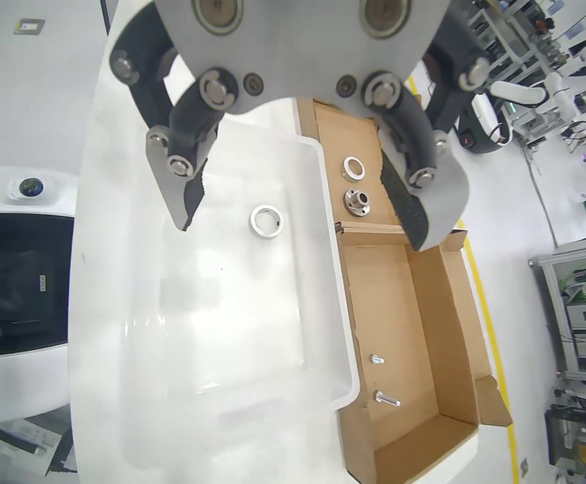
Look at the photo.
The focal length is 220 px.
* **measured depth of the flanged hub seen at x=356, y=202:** 15.4 inches
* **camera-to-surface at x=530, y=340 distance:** 72.9 inches
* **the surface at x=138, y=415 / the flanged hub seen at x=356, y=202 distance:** 16.0 inches
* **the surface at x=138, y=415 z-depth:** 8.1 inches
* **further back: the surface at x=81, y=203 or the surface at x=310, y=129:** the surface at x=310, y=129
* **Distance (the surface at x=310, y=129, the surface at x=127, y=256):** 12.7 inches
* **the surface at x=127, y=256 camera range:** 9.4 inches
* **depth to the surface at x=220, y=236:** 11.4 inches
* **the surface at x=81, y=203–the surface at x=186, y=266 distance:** 5.3 inches
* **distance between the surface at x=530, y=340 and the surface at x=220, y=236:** 113.7 inches
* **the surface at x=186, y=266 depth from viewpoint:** 10.4 inches
